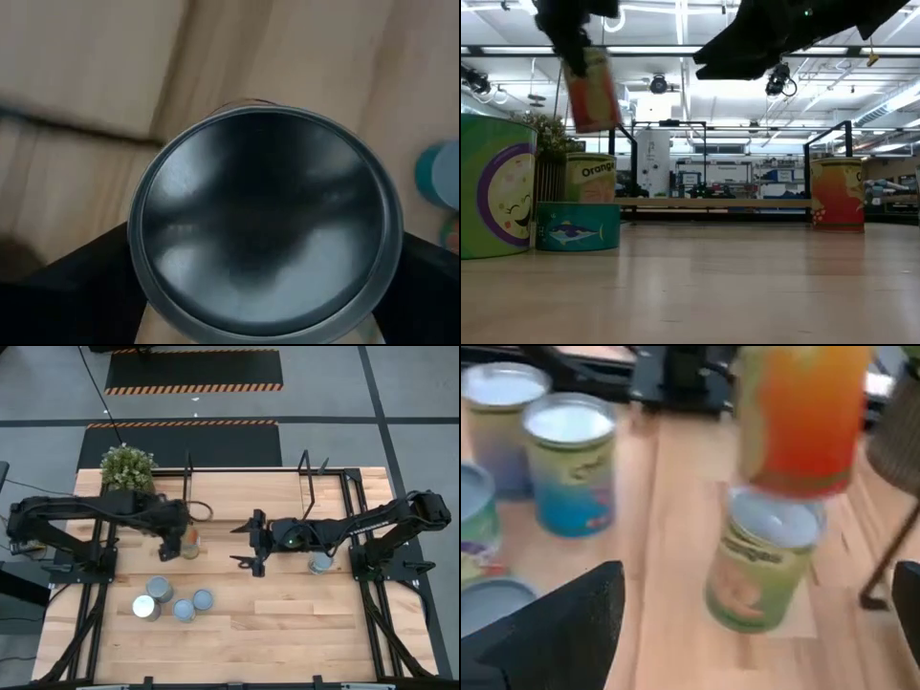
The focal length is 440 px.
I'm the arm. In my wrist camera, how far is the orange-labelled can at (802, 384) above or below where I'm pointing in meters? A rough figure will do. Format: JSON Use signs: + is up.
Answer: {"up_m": 0.04}
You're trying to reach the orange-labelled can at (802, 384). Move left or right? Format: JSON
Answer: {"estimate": "right"}
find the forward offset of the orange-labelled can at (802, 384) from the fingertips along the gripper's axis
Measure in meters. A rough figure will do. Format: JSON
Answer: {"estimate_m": 0.10}
